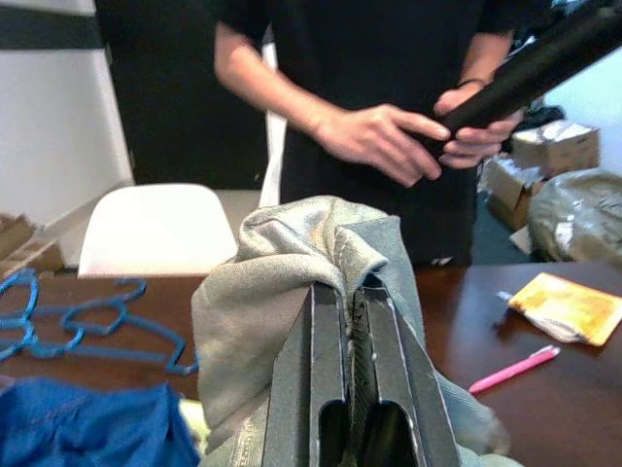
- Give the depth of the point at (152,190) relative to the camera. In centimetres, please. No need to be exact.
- It's 79 centimetres away.
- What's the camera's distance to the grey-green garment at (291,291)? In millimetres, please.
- I'd say 116 millimetres.
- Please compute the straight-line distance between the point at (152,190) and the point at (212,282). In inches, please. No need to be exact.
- Estimated: 29 inches.
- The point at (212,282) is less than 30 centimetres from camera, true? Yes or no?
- Yes
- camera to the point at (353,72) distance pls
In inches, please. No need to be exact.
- Looks like 22 inches.
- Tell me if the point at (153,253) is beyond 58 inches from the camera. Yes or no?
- No
